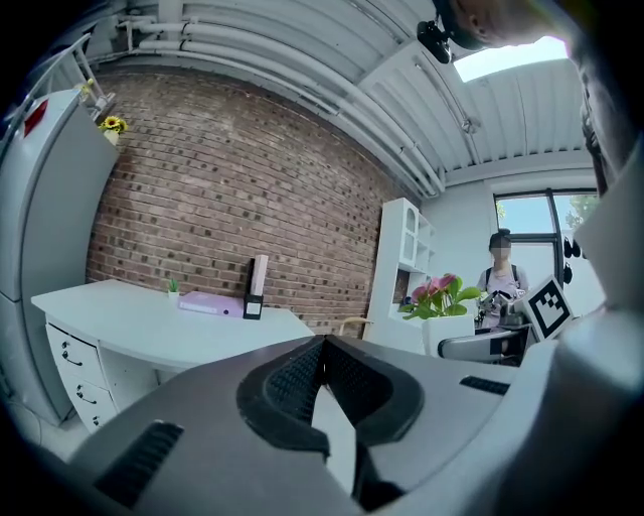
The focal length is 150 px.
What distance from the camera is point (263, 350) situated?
0.083m

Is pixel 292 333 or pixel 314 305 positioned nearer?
pixel 292 333

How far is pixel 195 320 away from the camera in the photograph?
19.44 inches

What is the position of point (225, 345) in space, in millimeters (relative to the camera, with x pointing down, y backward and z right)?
(296, -419, -326)

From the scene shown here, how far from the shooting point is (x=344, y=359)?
0.083m

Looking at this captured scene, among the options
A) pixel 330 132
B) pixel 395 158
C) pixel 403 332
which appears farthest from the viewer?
pixel 395 158

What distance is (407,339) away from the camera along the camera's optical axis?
1.064m

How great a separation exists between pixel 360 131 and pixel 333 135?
30.1 cm

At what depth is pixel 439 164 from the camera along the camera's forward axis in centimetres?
181.9

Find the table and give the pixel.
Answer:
(132, 326)

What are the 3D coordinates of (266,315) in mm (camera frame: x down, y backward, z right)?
(333, -805, -322)

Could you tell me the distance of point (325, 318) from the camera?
1.253 m

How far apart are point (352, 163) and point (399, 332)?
1683mm

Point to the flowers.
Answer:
[440,295]

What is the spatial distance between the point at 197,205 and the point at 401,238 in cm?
163.0

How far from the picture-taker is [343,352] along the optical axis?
0.084m

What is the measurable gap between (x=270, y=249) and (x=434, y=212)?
248.2 cm

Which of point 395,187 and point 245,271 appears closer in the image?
point 245,271

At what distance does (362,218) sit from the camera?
1.490 m
